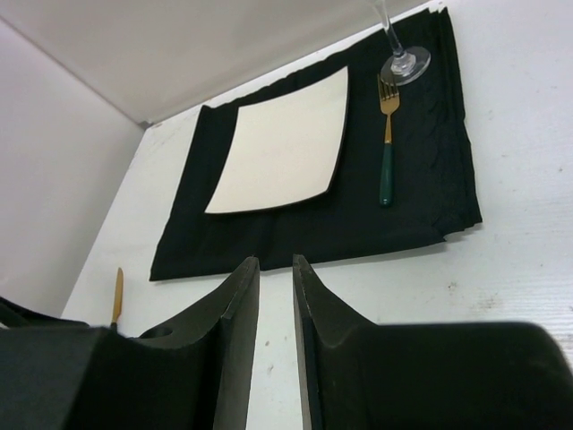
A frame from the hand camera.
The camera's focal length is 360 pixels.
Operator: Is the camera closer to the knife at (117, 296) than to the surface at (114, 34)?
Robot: Yes.
